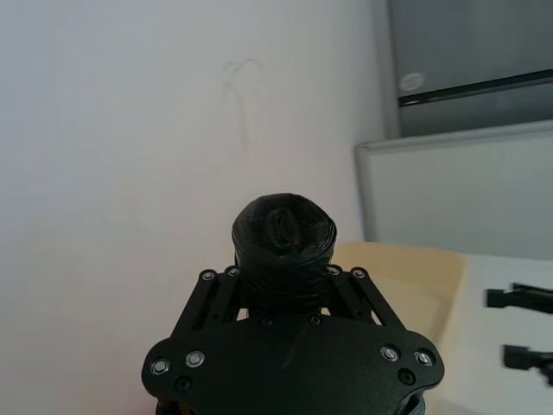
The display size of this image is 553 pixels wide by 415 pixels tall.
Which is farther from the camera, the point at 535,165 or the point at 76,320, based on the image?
the point at 535,165

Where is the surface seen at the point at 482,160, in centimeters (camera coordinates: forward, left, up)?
(74.2, -45.1, 11.2)

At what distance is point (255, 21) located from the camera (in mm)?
589

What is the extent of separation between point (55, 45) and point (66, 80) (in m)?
0.035

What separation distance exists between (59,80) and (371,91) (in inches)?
32.50

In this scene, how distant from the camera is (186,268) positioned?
479 mm

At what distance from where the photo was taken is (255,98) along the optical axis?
1.946 feet

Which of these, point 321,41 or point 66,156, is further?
point 321,41

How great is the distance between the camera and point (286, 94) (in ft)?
2.173

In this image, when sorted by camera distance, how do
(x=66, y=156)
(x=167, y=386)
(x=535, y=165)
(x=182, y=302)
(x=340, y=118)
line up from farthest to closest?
1. (x=340, y=118)
2. (x=535, y=165)
3. (x=182, y=302)
4. (x=66, y=156)
5. (x=167, y=386)

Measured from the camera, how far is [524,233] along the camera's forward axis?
29.36 inches

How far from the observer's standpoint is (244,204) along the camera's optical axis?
57.3cm

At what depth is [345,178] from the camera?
86.3 centimetres

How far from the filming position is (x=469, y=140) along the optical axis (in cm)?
74.0

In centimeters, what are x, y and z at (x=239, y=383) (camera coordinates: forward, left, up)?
(9.3, 1.0, -4.7)

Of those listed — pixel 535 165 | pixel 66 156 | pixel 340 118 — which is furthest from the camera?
pixel 340 118

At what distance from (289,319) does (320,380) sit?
25mm

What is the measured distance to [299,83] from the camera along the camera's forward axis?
696 mm

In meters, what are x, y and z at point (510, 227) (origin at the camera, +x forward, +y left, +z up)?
(0.757, -0.523, -0.037)

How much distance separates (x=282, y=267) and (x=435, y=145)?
78.1 centimetres

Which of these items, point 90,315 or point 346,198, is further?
point 346,198

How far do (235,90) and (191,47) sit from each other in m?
0.097

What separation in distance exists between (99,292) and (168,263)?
0.093 metres
